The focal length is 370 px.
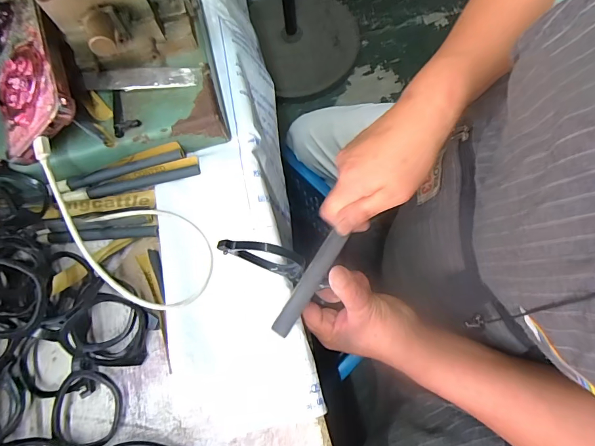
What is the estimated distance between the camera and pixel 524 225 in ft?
0.703

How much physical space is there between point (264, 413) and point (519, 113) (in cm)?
25.9

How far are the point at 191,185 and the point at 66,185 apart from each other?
111 millimetres

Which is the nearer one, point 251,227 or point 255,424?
point 255,424

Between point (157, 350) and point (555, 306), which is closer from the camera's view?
point (555, 306)

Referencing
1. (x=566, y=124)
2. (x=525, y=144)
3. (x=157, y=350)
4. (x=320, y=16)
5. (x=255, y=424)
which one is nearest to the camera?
(x=566, y=124)

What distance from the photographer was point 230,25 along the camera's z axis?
1.353 ft

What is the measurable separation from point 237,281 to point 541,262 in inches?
8.33

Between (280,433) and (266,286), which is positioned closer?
(280,433)

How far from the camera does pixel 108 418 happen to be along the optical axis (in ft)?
0.930

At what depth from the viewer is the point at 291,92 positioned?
1185mm

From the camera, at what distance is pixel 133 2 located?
0.944ft

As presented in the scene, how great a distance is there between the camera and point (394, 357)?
30.9 centimetres

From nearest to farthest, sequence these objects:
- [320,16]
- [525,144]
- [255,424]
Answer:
[525,144]
[255,424]
[320,16]

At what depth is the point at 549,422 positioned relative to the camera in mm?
266

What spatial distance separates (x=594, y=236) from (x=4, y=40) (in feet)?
1.483

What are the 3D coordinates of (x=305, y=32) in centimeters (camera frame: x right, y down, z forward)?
(2.6, -63.6, 125.2)

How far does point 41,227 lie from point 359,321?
0.283 meters

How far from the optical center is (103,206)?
334mm

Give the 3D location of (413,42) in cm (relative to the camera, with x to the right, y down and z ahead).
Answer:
(39.4, -61.1, 127.3)

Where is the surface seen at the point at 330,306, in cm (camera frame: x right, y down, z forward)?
(3.0, 7.6, 33.9)

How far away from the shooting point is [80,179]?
332 mm

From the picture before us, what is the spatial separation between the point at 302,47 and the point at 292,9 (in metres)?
0.170
